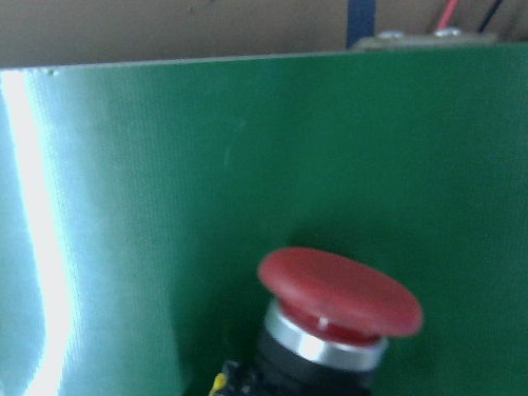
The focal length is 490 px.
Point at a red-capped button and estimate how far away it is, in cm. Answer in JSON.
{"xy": [341, 300], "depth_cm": 11.9}
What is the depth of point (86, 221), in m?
0.14
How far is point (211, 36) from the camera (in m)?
0.19
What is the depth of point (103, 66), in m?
0.12
